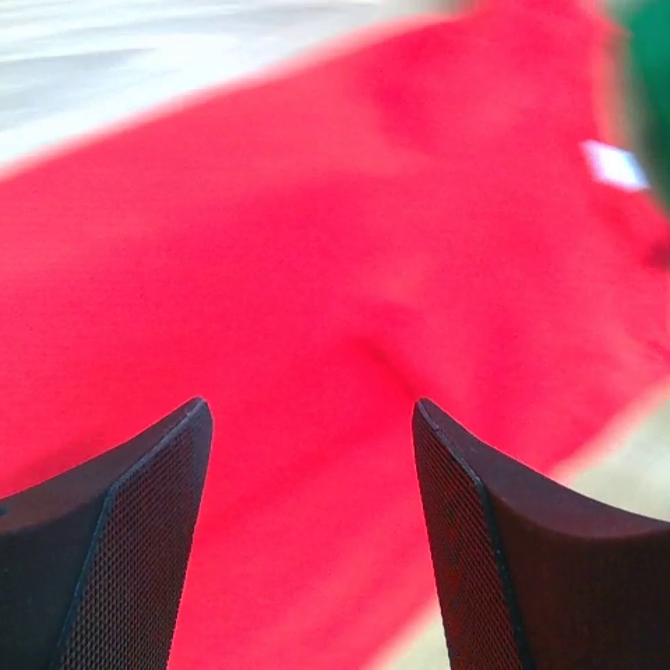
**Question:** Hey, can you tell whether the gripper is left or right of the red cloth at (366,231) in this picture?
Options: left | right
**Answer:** left

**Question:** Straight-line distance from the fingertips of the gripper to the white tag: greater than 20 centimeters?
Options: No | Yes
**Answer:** Yes

